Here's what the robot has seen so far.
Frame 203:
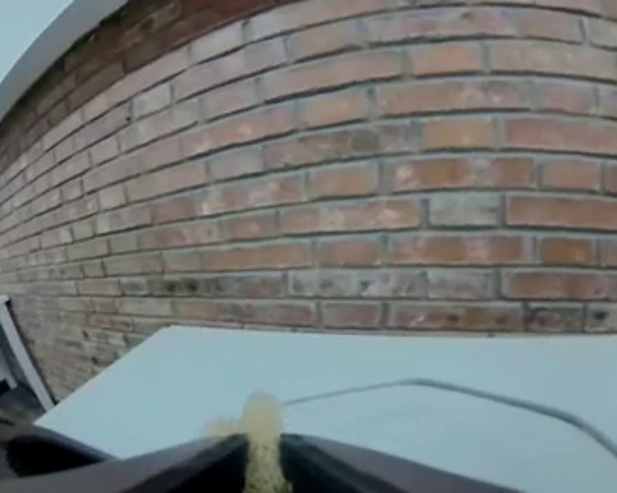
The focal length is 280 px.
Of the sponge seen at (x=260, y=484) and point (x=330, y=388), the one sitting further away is point (x=330, y=388).
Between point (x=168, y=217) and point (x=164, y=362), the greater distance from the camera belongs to point (x=168, y=217).
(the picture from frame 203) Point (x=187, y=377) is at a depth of 33 centimetres.
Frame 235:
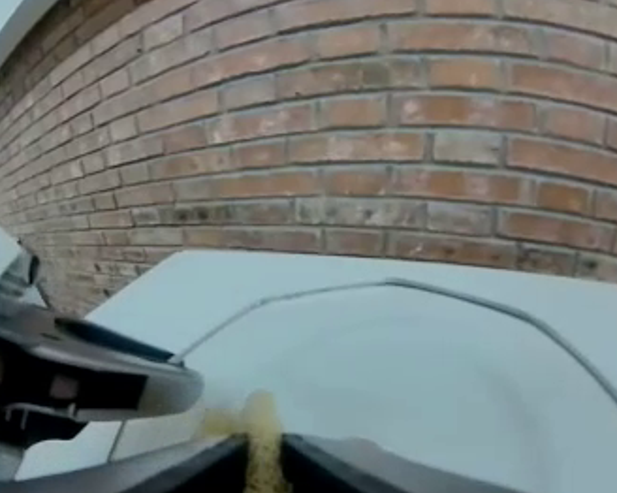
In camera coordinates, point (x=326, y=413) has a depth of 21 centimetres.
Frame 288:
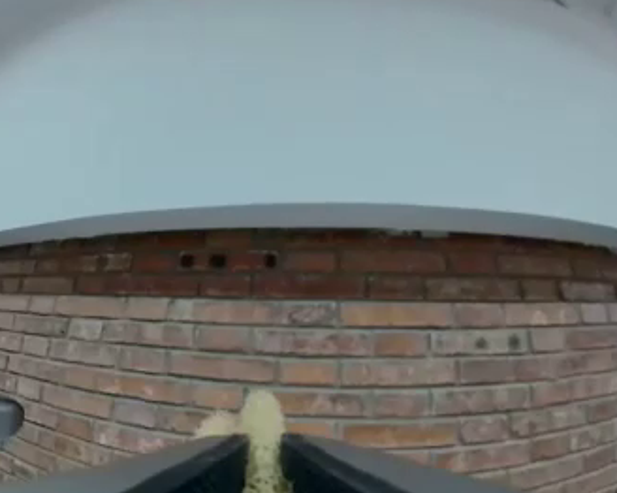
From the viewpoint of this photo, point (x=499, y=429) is 46 centimetres away.
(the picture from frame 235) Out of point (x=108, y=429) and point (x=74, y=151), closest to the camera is point (x=108, y=429).
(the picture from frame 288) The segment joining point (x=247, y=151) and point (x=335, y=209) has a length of 21 centimetres.
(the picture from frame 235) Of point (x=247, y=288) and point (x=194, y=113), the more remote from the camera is point (x=194, y=113).
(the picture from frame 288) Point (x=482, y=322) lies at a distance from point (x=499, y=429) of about 23 centimetres.
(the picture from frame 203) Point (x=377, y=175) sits 45 centimetres from the camera.
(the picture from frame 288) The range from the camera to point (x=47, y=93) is 72 centimetres.
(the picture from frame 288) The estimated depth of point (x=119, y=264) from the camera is 61 centimetres.
